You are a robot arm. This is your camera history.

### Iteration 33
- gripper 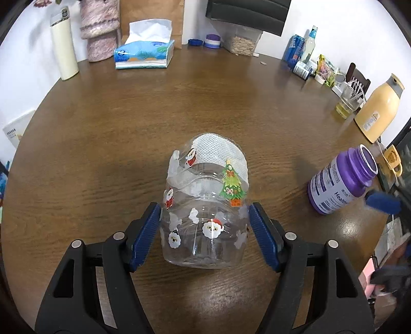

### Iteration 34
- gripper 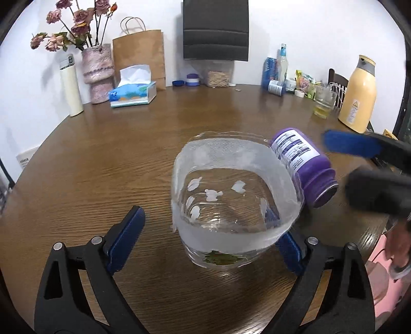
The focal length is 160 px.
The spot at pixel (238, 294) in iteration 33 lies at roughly 11.4cm from the camera.
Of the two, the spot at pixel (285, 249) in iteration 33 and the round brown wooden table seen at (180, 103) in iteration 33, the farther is the round brown wooden table seen at (180, 103) in iteration 33.
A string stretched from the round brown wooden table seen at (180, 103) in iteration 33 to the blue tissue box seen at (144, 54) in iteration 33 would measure 16.9cm.
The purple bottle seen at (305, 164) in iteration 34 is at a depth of 13.9cm.
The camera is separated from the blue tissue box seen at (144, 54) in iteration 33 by 27.1cm.
